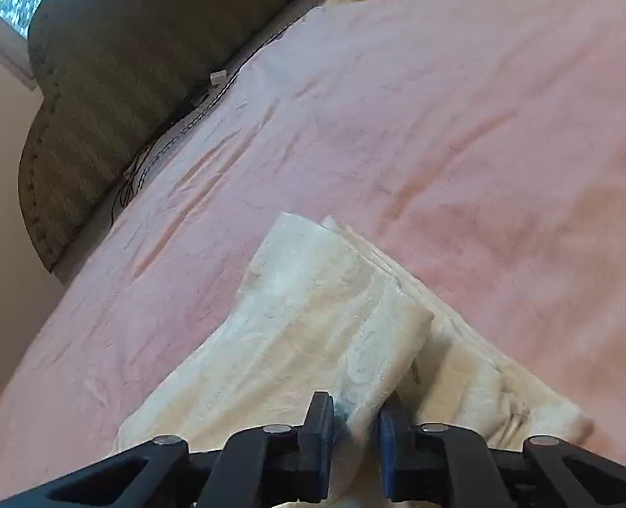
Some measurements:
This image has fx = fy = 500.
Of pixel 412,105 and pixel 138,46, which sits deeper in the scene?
Pixel 138,46

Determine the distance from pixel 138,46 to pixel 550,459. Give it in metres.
1.473 m

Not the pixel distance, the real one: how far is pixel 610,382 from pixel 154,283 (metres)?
0.367 m

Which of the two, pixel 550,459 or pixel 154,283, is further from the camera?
Pixel 154,283

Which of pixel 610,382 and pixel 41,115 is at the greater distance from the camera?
Pixel 41,115

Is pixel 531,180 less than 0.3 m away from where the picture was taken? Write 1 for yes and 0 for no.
1

